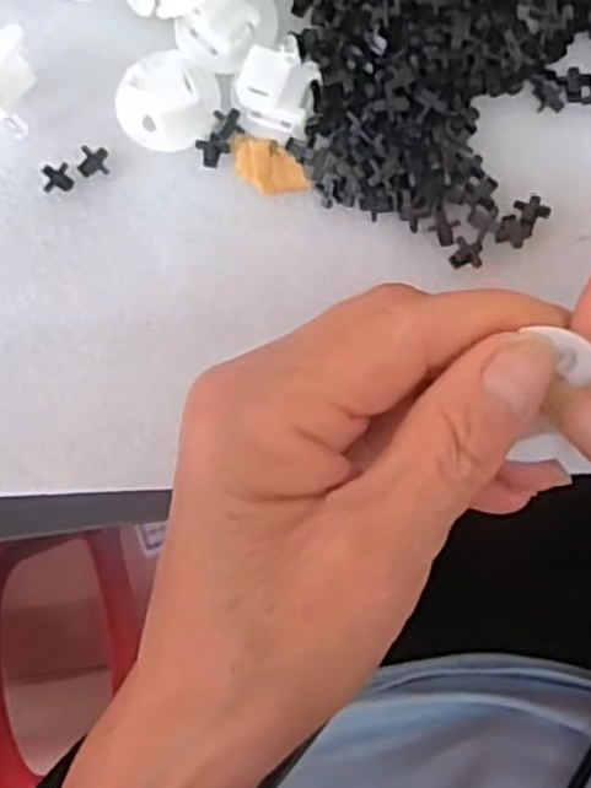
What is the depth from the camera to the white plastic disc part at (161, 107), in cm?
26.9
